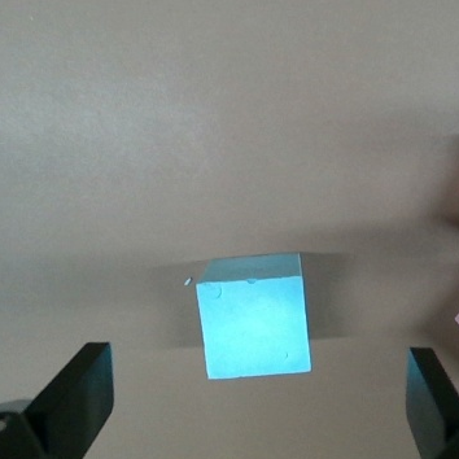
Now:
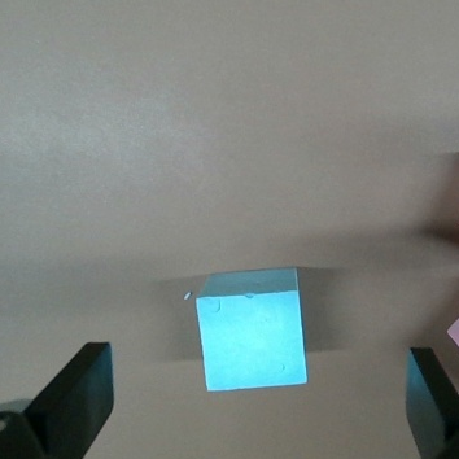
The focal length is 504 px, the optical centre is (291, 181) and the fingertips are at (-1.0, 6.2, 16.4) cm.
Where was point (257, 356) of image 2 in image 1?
[259, 344]
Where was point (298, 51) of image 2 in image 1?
[302, 28]
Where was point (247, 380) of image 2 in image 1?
[248, 368]
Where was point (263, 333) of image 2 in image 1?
[266, 320]
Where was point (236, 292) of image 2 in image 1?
[238, 277]
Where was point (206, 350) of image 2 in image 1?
[207, 337]
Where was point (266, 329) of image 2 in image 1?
[269, 316]
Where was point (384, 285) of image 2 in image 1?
[390, 271]
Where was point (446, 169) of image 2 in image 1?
[455, 151]
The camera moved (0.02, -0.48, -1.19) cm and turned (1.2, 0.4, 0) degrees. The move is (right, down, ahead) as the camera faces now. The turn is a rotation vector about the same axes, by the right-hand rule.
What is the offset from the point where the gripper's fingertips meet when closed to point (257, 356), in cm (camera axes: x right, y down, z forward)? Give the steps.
Same point in image 1: (259, 344)
Lens distortion: small
Corrected for the turn = (259, 344) rotated by (-1.2, -0.4, 0) degrees = (255, 356)
Disparity in x = 255 - 257 = -2 px, too small to triangulate
Estimated depth ~ 30.4 cm
Right of the camera = (x - centre x) * depth / focal length = (257 - 291) * 30.4 / 504 = -2.1 cm
Down from the camera = (y - centre y) * depth / focal length = (356 - 181) * 30.4 / 504 = 10.6 cm
Offset = (right, down, depth) - fingertips = (-2.1, 10.6, 30.4) - (-1.0, 6.2, 16.4) = (-1.1, 4.4, 14.0) cm
Between the fingers? no
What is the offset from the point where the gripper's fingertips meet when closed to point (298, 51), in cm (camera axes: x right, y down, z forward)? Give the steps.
Same point in image 1: (302, 28)
Lens distortion: small
Corrected for the turn = (302, 28) rotated by (-1.2, -0.4, 0) degrees = (298, 39)
Disparity in y = 39 - 51 = -12 px
Pixels from centre = 39 - 181 = -142 px
Depth = (focal length * move down - pixels from centre * move ahead) / disparity = (504 * (-0.48) - (-142) * (-1.19)) / (-12) = (-241.92 - 168.98) / (-12) = -410.9 / (-12) = 34.2 cm
Right of the camera = (x - centre x) * depth / focal length = (298 - 291) * 34.2 / 504 = 0.5 cm
Down from the camera = (y - centre y) * depth / focal length = (51 - 181) * 34.2 / 504 = -8.8 cm
Offset = (right, down, depth) - fingertips = (0.5, -8.8, 34.2) - (-1.0, 6.2, 16.4) = (1.5, -15.0, 17.8) cm
Between the fingers? no
